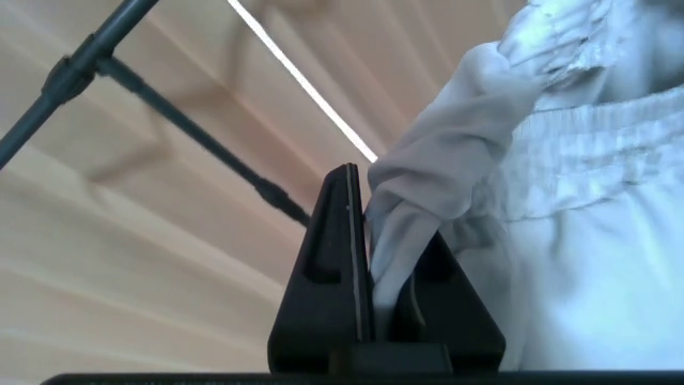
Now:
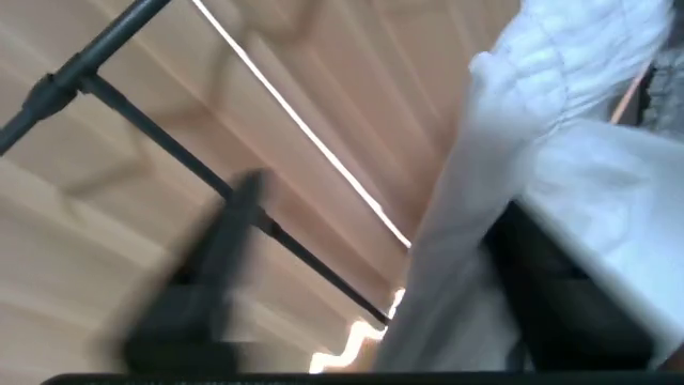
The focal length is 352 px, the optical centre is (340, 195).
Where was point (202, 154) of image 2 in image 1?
[221, 136]
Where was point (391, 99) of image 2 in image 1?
[414, 74]
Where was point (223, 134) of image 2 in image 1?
[242, 115]
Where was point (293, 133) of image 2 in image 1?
[313, 111]
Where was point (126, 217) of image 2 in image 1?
[150, 201]
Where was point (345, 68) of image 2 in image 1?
[366, 42]
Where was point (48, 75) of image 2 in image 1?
[65, 58]
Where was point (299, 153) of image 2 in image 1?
[320, 132]
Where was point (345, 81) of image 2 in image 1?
[366, 56]
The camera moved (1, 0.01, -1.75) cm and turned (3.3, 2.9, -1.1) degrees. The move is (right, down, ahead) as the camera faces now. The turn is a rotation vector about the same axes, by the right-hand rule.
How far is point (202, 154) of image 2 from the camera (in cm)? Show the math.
Match in image 1: (221, 136)
Lens distortion: small
Without the rotation = (221, 136) rotated by (-3.3, -2.9, 1.1) degrees = (203, 153)
Shift in x = 203 - 202 = 1 px, too small to triangulate
Depth ~ 70.2 cm
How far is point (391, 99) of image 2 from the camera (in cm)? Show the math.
Match in image 1: (414, 74)
Lens distortion: small
Without the rotation = (414, 74) rotated by (-3.3, -2.9, 1.1) degrees = (396, 98)
Shift in x = 396 - 391 = 5 px, too small to triangulate
Depth ~ 80.3 cm
